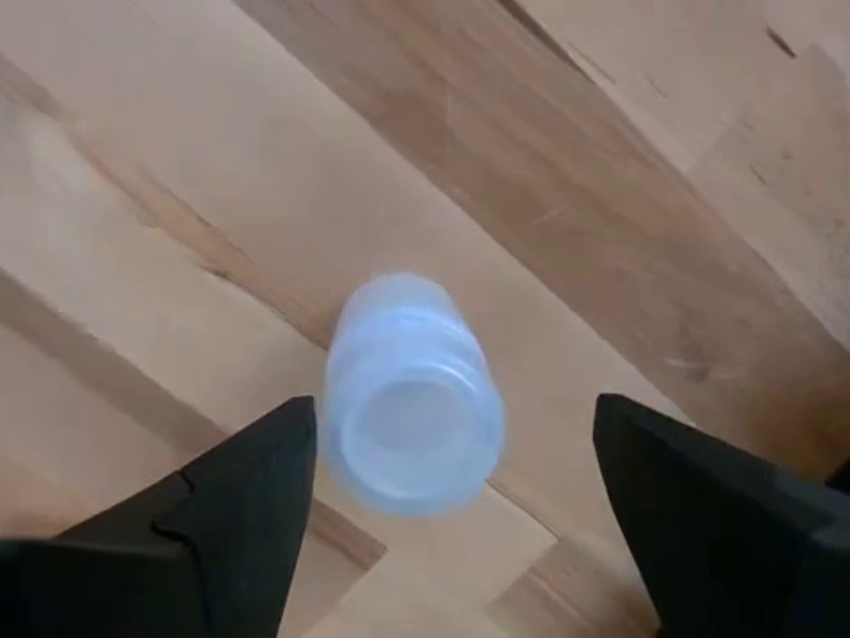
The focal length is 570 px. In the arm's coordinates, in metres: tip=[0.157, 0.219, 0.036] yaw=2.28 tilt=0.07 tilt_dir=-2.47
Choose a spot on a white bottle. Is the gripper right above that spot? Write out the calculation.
White bottle: pixel (411, 397)
Spot straight below the gripper: (465, 415)
Gap right in the picture ≈ -0.011 m
Gap up in the picture ≈ 0.009 m
Picture right, in the arm's axes = (cos(yaw), sin(yaw)) = (cos(2.28), sin(2.28)) = (-0.651, 0.759)
Picture up, in the arm's axes = (-sin(yaw), cos(yaw)) = (-0.759, -0.651)
Move = gap right · picture right + gap up · picture up = -0.011 · (-0.651, 0.759) + 0.009 · (-0.759, -0.651) = (0.000, -0.014) m
Target = tip + move = (0.157, 0.219) + (0.000, -0.014) = (0.157, 0.205) m
Distance to move = √(0.000² + (-0.014)²) = 0.014 m
Lined up (within 0.02 m)? 0.014 < 0.02, so yes
